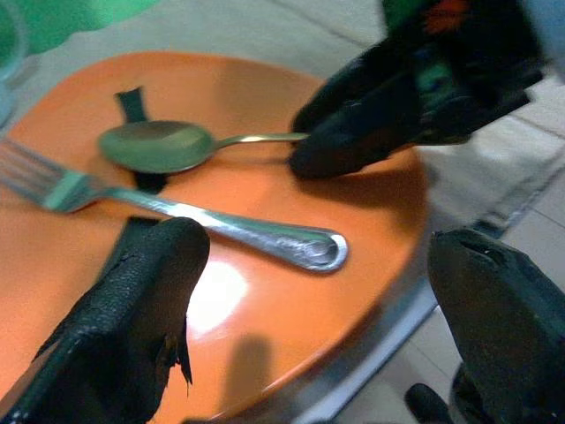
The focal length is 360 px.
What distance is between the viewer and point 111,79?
0.237 m

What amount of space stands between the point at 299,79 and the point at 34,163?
15.5cm

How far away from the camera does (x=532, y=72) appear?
10.4 cm

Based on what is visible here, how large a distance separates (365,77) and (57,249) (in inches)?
6.48

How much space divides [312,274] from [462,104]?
0.084m

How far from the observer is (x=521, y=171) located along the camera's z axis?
0.612ft

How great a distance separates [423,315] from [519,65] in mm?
97

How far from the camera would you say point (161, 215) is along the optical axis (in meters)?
0.173

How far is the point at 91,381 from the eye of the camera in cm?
5.6

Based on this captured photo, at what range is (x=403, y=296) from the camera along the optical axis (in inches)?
5.97

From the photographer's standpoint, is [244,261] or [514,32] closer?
[514,32]

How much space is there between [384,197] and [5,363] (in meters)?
0.172

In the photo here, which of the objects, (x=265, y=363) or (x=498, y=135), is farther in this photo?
(x=498, y=135)

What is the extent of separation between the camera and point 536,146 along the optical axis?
0.196 m

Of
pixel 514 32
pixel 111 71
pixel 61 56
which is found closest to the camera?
pixel 514 32

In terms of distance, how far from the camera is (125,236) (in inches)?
6.71

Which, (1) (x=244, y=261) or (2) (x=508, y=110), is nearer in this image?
(2) (x=508, y=110)

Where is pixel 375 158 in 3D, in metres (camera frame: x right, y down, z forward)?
(0.036, -0.021, 0.145)

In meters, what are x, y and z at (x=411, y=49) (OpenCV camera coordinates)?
(0.040, -0.052, 0.115)

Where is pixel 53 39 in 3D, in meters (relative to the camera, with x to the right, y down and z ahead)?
(-0.195, -0.144, 0.300)

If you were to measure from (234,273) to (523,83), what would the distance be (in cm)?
12.2

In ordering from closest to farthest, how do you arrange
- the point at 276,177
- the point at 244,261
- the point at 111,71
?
1. the point at 244,261
2. the point at 276,177
3. the point at 111,71

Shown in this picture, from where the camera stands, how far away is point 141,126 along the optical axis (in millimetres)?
195
